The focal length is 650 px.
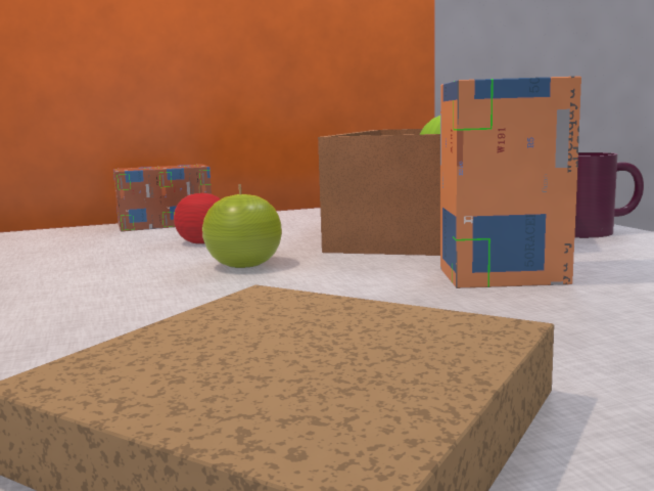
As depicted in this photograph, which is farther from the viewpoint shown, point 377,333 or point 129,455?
point 377,333

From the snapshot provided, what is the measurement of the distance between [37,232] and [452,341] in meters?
0.730

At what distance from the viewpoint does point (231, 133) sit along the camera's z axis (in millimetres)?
1100

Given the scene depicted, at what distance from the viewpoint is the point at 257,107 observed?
1107 millimetres

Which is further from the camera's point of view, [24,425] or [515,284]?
[515,284]

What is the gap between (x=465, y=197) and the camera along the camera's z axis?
514mm

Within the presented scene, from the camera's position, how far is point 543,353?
0.997 ft

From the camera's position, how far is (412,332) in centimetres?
31.2

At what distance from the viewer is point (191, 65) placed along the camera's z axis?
106.1 cm

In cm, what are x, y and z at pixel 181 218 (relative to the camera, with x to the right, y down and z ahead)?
(-16.3, -3.0, 72.9)

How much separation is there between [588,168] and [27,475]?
627 millimetres

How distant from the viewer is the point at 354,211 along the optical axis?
0.667m

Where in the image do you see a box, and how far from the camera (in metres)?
(155,193), 0.866 metres

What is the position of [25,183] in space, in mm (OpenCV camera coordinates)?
(-467, -96, 1008)

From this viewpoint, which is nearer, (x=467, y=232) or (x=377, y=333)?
(x=377, y=333)

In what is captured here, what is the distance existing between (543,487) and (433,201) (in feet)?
1.384

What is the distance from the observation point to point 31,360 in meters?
0.394

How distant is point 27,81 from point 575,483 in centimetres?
97.9
